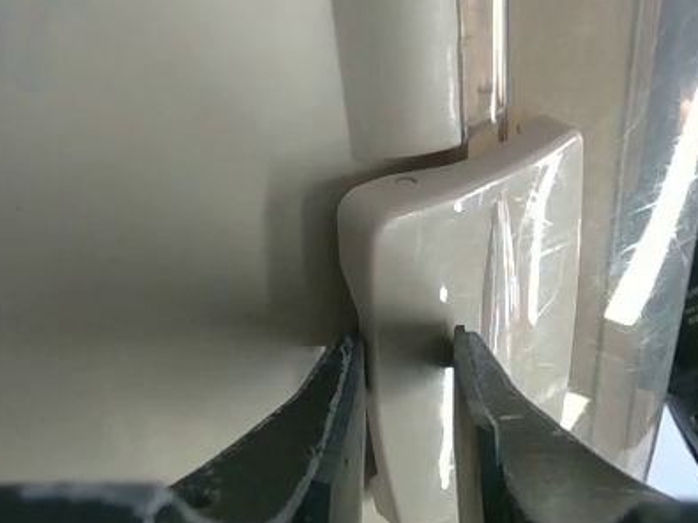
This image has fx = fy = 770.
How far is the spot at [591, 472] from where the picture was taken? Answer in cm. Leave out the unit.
7.8
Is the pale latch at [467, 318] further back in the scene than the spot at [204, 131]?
yes
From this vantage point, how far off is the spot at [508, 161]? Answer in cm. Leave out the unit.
13.9
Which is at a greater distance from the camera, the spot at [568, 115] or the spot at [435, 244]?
spot at [568, 115]
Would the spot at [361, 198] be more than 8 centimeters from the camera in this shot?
yes
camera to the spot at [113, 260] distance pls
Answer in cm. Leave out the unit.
11.8
